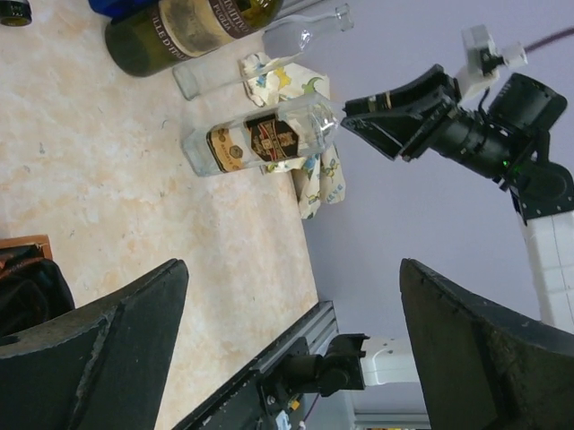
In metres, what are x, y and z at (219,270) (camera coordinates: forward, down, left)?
(0.570, 0.082, 0.099)

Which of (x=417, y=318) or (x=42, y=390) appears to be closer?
(x=42, y=390)

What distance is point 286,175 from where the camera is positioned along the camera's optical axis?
874mm

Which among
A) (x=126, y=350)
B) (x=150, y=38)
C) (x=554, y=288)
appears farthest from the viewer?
(x=554, y=288)

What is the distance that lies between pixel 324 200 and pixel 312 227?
0.320 ft

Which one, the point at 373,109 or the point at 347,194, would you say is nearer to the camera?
the point at 373,109

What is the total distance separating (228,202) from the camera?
0.628 metres

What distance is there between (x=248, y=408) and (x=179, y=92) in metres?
0.473

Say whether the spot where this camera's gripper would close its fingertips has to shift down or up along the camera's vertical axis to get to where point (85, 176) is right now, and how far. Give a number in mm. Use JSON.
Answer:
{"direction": "up", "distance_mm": 58}

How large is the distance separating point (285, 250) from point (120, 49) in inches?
18.64

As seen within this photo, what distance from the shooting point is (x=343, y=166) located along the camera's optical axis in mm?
935

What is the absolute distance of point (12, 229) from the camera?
12.46 inches

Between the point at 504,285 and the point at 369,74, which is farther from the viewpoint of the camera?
the point at 369,74

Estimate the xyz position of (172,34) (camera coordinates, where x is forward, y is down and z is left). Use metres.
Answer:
(0.418, -0.195, 0.124)

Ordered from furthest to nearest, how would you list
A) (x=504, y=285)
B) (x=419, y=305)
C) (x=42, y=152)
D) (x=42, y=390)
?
(x=504, y=285) > (x=42, y=152) > (x=419, y=305) > (x=42, y=390)

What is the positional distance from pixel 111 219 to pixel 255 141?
0.647 feet

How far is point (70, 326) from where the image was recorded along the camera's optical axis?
0.272 feet

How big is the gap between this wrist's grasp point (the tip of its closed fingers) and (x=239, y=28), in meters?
0.343

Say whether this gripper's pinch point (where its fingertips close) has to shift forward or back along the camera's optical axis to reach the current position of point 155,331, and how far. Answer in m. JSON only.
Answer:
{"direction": "back", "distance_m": 0.035}

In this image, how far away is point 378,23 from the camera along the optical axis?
87.9 cm

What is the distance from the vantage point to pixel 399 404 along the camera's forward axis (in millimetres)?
934

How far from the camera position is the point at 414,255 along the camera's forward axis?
887 millimetres

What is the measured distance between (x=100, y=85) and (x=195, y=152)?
0.149 m

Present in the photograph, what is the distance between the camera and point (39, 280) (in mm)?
264

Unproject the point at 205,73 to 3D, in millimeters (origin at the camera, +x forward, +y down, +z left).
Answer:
(562, -206, 118)

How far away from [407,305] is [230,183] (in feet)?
1.757

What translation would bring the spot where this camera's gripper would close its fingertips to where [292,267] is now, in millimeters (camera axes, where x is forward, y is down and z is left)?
(656, 89, -10)
